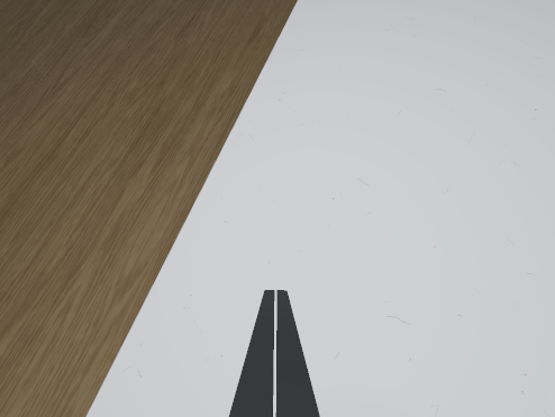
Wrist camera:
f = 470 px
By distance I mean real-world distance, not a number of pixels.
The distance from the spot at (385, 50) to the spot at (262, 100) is 15 centimeters.
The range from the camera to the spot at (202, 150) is 163 centimeters.
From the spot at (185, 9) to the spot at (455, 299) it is 220 centimeters.
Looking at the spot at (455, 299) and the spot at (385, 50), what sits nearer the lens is the spot at (455, 299).
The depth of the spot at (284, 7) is 207 centimeters.
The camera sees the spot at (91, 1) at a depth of 246 centimeters.
